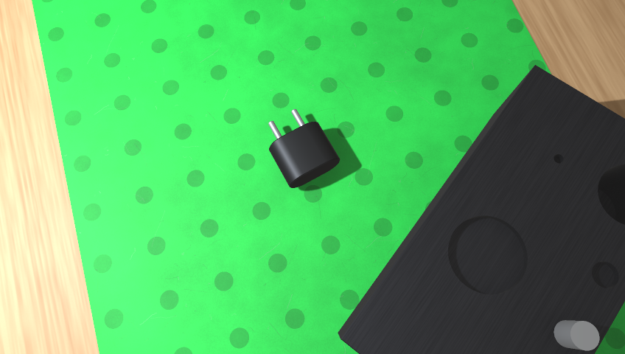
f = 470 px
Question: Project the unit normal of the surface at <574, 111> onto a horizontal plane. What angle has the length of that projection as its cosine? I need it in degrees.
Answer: 90°.

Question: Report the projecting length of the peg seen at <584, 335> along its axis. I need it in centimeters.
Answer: 1.7 cm.

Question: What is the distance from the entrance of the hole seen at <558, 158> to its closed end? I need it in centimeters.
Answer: 0.5 cm.

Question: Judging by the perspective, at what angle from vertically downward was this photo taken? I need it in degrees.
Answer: 16°.

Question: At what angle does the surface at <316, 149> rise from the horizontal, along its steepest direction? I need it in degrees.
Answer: 3°.

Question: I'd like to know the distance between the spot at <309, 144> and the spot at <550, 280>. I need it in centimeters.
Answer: 16.7 cm.

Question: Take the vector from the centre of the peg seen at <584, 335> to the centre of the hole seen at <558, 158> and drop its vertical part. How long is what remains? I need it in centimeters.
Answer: 9.4 cm.

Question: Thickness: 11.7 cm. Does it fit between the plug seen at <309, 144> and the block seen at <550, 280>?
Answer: No.

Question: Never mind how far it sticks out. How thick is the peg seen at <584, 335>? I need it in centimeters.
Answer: 1.3 cm.

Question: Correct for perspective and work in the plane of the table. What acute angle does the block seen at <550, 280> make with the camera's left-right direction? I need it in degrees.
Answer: 53°.

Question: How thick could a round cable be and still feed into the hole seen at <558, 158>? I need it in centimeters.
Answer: 0.5 cm.

